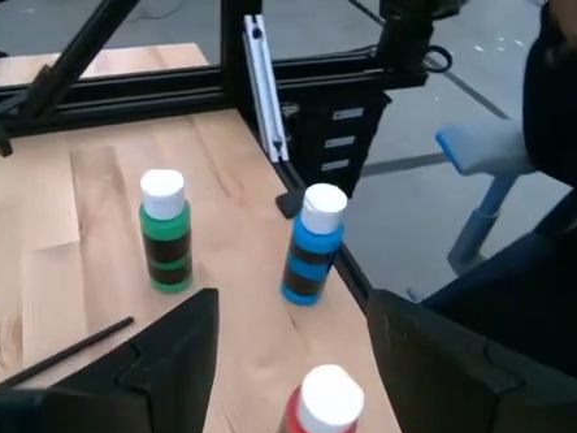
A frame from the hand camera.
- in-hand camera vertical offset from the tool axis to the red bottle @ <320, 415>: 2.9 inches down.
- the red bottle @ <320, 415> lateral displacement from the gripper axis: 0.6 inches to the right.
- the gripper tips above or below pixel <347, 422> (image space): Above.
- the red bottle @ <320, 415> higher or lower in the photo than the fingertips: Lower.
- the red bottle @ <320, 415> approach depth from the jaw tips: 1.6 inches.
